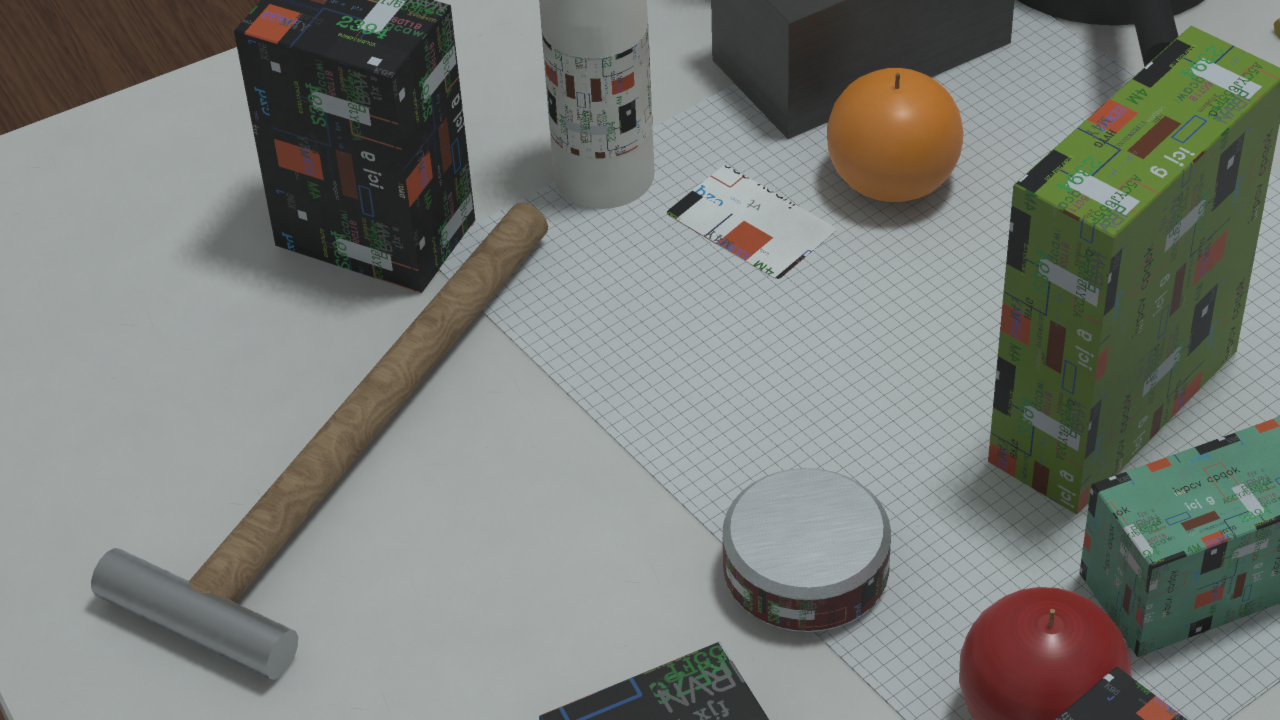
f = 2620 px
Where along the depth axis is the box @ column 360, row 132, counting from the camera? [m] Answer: 1.42
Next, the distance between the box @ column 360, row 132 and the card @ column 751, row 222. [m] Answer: 0.24
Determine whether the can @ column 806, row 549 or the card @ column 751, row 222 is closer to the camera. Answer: can
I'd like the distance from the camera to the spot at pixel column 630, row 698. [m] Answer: 1.25
